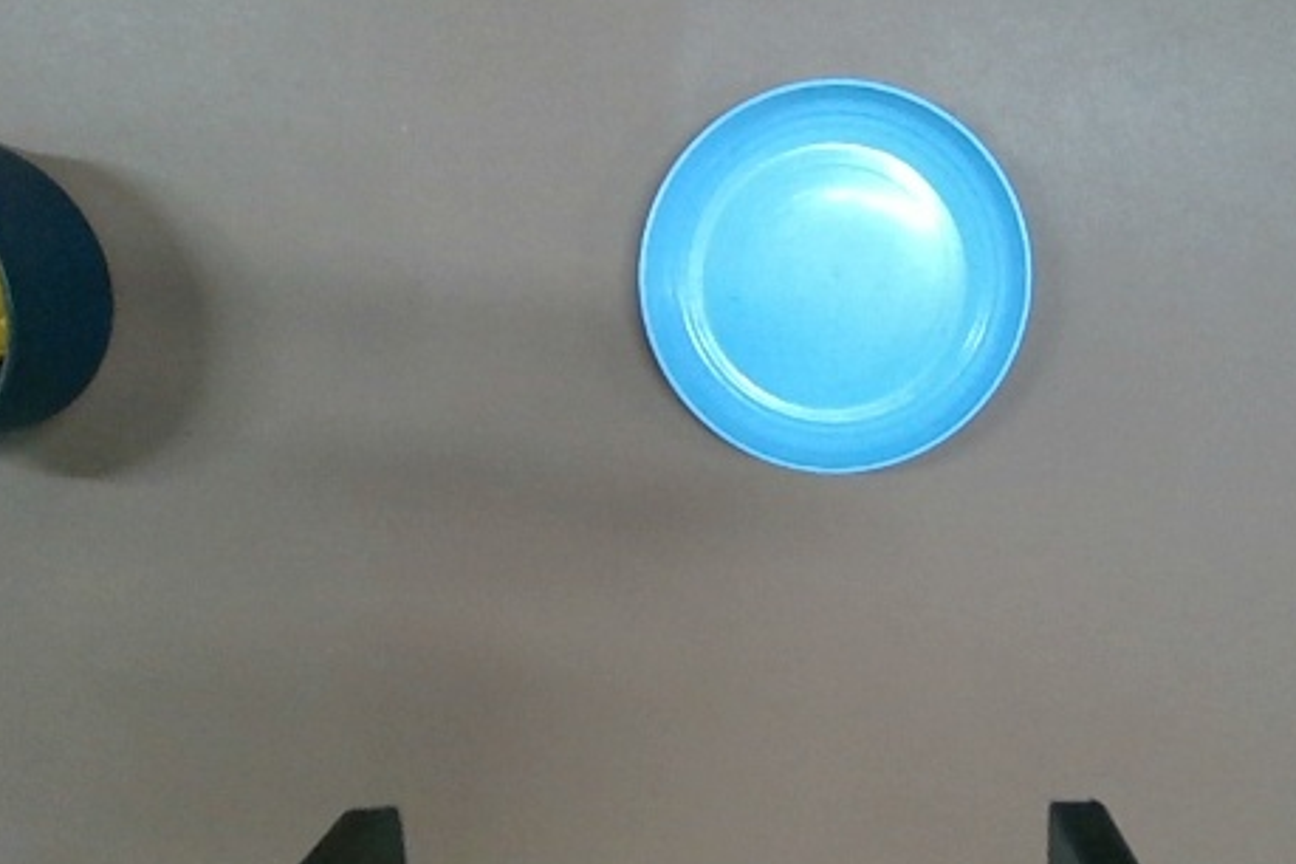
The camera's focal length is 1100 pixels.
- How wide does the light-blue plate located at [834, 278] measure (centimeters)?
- about 19.8 cm
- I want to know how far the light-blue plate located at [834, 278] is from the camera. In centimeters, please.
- about 56.8 cm
